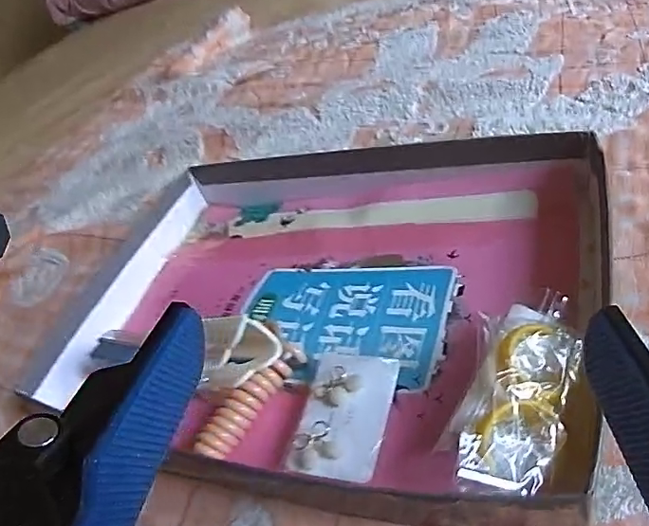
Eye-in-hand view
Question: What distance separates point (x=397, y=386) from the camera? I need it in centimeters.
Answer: 27.6 cm

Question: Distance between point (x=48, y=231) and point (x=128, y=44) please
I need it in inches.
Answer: 29.4 in

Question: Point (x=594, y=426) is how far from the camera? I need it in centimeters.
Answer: 19.0 cm

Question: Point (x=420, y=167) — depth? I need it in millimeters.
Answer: 371 mm

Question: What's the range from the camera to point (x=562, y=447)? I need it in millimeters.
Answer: 198 mm

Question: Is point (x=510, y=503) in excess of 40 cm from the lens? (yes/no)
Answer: no

